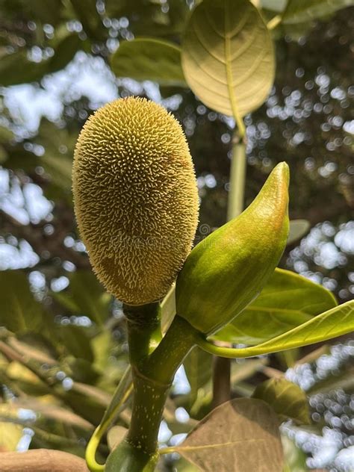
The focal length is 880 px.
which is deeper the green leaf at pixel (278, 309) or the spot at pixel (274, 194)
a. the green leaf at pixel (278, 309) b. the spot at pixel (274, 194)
a
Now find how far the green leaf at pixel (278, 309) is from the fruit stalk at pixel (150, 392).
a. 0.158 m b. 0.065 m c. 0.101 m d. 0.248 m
b
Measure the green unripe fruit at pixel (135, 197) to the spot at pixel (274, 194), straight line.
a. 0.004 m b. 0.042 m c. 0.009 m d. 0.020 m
b
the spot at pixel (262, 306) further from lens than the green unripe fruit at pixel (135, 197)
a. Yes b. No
a
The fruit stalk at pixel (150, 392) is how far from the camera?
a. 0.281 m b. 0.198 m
a
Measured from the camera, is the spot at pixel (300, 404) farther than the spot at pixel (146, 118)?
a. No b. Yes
b
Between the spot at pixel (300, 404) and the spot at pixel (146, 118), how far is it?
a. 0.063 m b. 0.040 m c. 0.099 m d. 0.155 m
d
